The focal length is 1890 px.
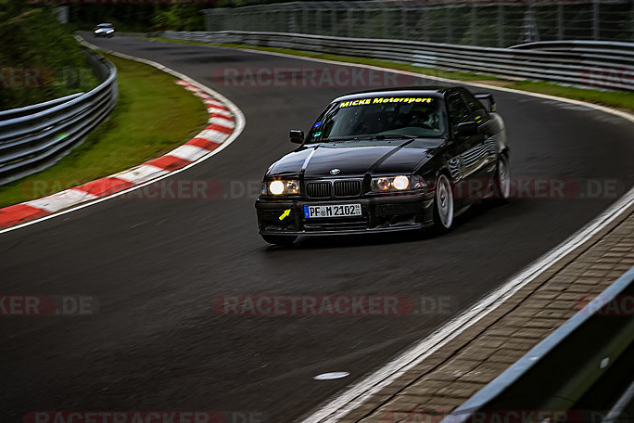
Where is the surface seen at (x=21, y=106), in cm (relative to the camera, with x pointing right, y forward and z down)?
(-591, 3785, -211)

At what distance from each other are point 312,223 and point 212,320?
15.2 ft

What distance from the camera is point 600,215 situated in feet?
61.3

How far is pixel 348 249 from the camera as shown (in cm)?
1758

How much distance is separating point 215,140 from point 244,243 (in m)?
16.1

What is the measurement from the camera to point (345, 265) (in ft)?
52.8

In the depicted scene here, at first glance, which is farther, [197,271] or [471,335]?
[197,271]

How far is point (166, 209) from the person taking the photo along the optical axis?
77.1 feet

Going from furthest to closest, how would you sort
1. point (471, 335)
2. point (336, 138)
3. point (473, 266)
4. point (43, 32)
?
point (43, 32), point (336, 138), point (473, 266), point (471, 335)

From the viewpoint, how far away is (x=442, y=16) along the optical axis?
214 ft

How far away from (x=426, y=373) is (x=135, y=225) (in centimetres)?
1189

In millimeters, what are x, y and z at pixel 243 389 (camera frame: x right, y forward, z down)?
(-396, 10159, 954)

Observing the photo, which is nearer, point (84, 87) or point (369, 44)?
point (84, 87)

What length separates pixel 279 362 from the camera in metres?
11.0

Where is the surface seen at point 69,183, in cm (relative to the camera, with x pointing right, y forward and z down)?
(-372, 2835, -42)

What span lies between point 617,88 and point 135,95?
44.4 feet

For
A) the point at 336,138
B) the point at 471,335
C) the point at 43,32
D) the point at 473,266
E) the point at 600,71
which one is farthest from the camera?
the point at 43,32

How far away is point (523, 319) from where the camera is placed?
11.9 meters

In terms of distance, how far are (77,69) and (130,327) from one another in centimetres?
4153

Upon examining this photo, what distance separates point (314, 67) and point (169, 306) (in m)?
50.3

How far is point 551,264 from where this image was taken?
1488 centimetres

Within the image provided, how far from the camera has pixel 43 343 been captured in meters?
12.7

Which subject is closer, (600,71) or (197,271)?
(197,271)
